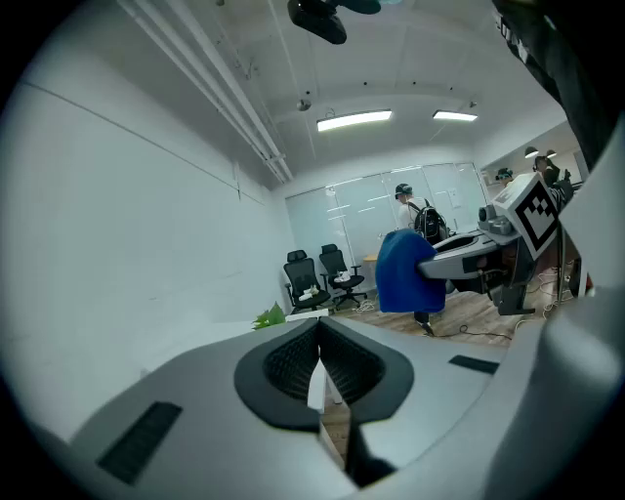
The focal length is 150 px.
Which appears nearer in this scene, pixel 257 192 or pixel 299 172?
pixel 257 192

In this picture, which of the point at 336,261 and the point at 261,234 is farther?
the point at 336,261

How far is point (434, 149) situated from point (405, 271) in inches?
159.67

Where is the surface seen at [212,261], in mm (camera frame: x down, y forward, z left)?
(106, 1122, 862)

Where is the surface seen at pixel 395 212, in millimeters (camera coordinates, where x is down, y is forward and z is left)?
(-706, 2611, -1572)

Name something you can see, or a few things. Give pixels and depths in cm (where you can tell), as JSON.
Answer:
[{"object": "plant", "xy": [270, 316]}, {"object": "cloth", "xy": [402, 270], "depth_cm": 18.9}]

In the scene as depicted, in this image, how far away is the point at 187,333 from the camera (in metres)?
0.709

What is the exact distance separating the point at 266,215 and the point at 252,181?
0.606 meters

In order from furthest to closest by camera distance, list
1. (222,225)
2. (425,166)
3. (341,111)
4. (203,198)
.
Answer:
(425,166)
(341,111)
(222,225)
(203,198)

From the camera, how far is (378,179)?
2607 millimetres

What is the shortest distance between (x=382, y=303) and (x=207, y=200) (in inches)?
60.57

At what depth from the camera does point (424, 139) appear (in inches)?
94.31

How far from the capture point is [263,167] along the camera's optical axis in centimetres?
269.6

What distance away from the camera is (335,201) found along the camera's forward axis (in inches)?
108.85

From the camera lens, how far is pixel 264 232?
7.301 ft

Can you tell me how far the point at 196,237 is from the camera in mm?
996

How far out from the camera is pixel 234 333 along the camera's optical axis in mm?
733

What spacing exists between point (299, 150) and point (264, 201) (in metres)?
1.363
